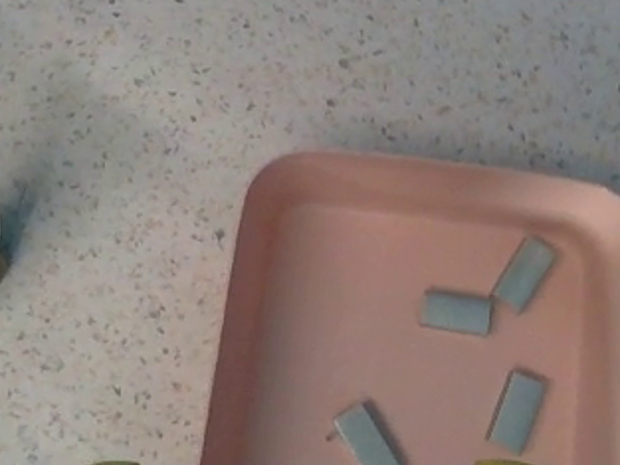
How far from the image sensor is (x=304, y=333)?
0.285 meters

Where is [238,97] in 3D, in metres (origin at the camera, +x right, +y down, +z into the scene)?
(-0.028, -0.054, 0.307)

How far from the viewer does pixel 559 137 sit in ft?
0.982

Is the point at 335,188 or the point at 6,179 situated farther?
the point at 6,179

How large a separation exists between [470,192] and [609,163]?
6.6 cm

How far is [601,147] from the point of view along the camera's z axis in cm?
29.8

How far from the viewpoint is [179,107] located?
307 millimetres

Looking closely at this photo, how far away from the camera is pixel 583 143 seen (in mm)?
298

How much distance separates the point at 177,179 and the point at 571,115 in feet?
0.508

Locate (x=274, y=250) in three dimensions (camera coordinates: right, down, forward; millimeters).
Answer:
(-13, 7, 289)

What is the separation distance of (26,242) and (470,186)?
0.168 m

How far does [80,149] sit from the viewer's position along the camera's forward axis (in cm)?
30.4

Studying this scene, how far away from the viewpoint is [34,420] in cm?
28.2

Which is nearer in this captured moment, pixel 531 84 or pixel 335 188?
pixel 335 188

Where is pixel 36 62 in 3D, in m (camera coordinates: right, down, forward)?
(-0.112, -0.070, 0.313)

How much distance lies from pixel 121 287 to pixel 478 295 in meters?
0.132

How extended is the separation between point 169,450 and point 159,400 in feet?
0.058

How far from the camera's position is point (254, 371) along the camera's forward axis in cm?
27.7

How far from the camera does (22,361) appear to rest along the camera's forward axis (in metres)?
0.287

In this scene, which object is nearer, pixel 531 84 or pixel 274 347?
pixel 274 347

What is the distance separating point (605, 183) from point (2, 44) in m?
0.247
